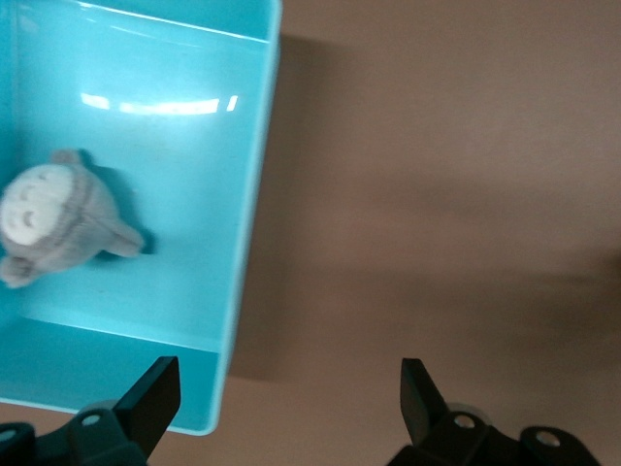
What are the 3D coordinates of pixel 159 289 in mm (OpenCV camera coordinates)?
(-152, 52, 370)

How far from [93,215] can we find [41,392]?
15.0 centimetres

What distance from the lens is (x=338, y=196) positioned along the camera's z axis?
344 mm

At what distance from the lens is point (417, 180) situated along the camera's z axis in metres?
0.341

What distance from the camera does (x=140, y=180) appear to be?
1.124 ft

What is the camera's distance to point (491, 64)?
315mm

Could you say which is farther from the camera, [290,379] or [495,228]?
[290,379]

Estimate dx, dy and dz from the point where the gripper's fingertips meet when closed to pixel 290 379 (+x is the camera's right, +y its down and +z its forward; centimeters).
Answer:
(-1.4, 8.7, 23.0)

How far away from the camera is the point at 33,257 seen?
0.929 ft

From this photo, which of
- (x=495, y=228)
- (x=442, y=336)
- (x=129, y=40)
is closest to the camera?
(x=129, y=40)

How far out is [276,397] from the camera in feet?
1.311

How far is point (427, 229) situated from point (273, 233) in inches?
5.69

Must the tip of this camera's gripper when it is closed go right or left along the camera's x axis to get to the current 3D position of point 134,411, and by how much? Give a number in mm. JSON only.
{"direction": "left", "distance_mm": 46}

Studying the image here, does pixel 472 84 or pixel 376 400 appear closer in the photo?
pixel 472 84

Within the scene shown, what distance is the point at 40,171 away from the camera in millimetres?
288

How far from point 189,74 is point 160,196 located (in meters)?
0.111

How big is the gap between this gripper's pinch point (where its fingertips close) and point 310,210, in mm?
203

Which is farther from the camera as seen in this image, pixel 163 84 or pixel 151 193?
pixel 151 193

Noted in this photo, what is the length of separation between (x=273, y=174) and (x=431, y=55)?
0.550ft

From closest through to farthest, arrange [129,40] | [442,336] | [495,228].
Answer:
[129,40]
[495,228]
[442,336]

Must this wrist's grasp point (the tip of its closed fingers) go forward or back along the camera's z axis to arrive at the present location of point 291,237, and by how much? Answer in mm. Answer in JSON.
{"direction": "forward", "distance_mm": 189}

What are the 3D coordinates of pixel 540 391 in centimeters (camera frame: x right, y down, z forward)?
(24.3, 16.5, 39.8)

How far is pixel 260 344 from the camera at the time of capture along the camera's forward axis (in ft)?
1.255

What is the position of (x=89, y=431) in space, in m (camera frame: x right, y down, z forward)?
(-0.062, 0.053, 0.102)

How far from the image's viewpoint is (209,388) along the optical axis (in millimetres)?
336

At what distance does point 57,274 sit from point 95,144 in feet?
0.449

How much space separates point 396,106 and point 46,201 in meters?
0.289
